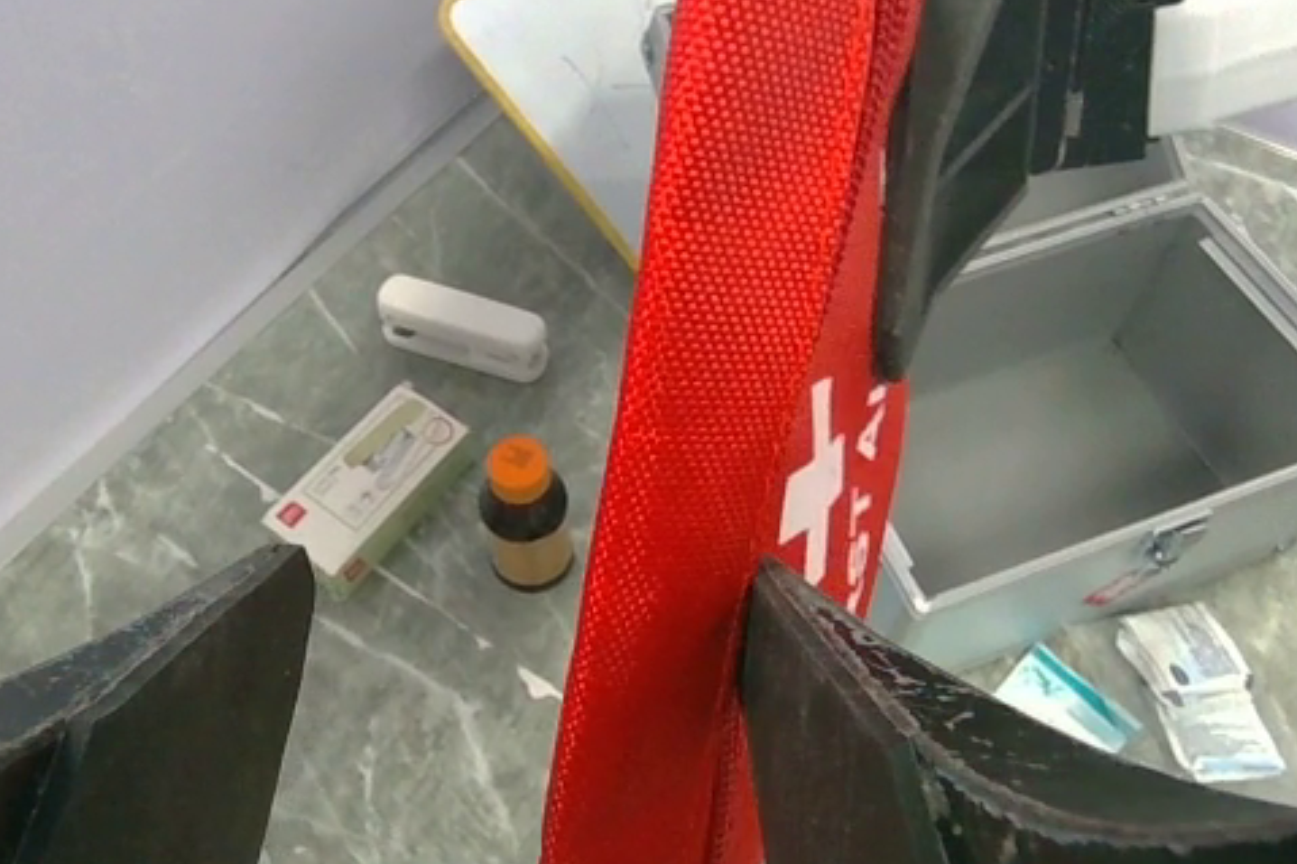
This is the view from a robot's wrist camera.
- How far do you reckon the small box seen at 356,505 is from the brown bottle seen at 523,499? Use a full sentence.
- The Euclidean distance from the small box seen at 356,505 to the brown bottle seen at 523,499 measures 109 mm.
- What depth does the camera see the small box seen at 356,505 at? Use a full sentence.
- The scene depth at the small box seen at 356,505 is 562 mm.
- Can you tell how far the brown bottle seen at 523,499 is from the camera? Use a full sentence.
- From the viewpoint of this photo, the brown bottle seen at 523,499 is 501 mm away.
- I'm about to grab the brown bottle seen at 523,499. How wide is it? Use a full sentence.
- To fit around the brown bottle seen at 523,499, the fingers should spread 41 mm.
